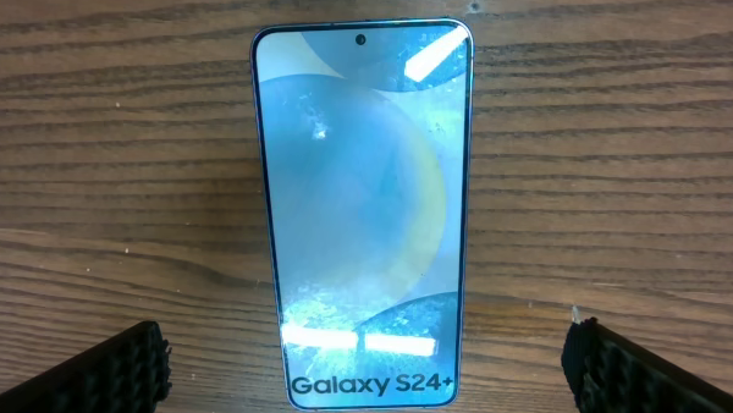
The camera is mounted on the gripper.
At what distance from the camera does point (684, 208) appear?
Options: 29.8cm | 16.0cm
16.0cm
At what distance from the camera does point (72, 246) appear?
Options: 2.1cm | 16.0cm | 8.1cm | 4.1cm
16.0cm
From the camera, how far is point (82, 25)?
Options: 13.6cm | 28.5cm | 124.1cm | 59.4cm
13.6cm
